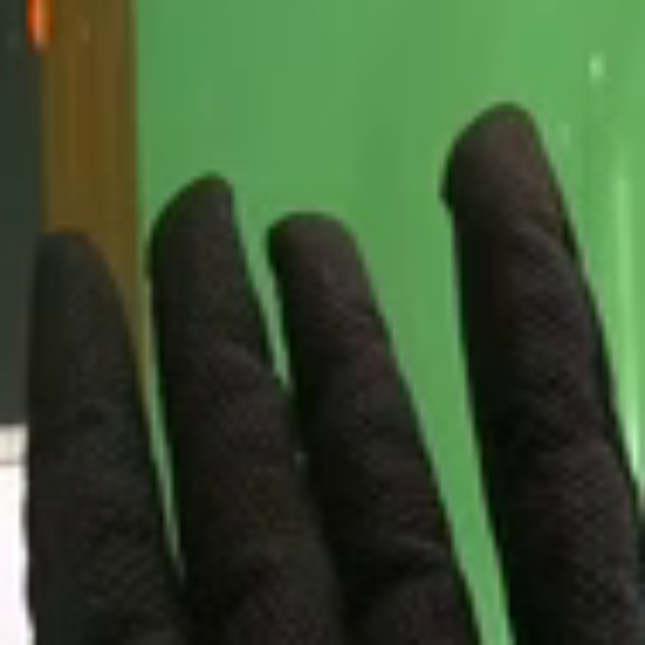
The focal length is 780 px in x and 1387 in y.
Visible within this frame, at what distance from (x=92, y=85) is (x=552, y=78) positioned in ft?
1.035

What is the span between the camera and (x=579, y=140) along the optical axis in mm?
565

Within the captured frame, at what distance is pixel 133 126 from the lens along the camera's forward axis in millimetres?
543

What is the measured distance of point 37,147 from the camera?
1.337 ft

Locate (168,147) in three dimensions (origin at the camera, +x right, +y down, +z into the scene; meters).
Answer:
(-0.105, -0.067, 0.556)

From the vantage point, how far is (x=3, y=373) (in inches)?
14.13

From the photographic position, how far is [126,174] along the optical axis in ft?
1.717

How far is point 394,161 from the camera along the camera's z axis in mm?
558

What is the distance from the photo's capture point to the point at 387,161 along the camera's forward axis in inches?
21.96

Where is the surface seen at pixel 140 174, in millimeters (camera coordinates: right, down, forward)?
(-123, -56, 551)

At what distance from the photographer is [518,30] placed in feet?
1.843

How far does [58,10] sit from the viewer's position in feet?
1.432

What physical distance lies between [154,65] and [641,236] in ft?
1.195

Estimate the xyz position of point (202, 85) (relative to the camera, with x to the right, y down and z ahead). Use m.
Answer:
(-0.082, -0.092, 0.559)
